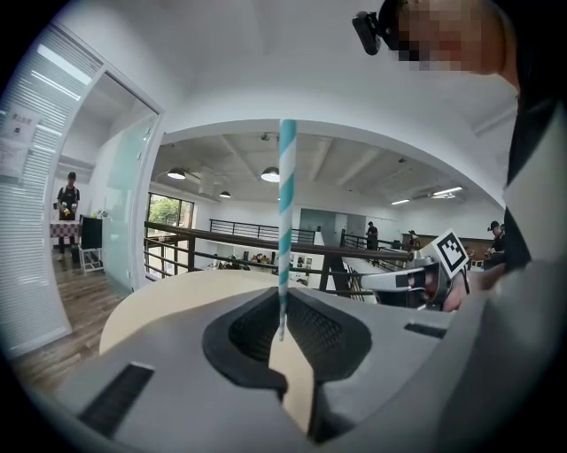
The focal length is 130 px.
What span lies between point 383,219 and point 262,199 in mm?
6739

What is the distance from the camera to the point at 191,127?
1.129 meters

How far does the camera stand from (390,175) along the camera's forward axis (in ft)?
13.455

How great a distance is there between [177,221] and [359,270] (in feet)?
25.512

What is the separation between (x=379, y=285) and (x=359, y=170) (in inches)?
200.09

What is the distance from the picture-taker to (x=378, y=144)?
115.5 centimetres

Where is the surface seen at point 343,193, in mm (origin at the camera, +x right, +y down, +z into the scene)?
(3147, -1620, 6533)

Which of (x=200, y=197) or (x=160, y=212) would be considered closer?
(x=160, y=212)

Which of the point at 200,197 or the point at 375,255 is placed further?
the point at 200,197

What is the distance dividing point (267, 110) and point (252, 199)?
5.761 m

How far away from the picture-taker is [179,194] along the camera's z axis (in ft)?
13.536

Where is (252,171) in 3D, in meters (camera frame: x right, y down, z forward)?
(-1.310, -2.249, 5.344)

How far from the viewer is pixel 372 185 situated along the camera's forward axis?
5.404m

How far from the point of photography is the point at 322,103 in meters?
1.036

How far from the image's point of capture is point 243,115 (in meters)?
1.092

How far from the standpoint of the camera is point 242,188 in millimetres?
6615

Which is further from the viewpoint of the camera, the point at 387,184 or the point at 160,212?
the point at 387,184
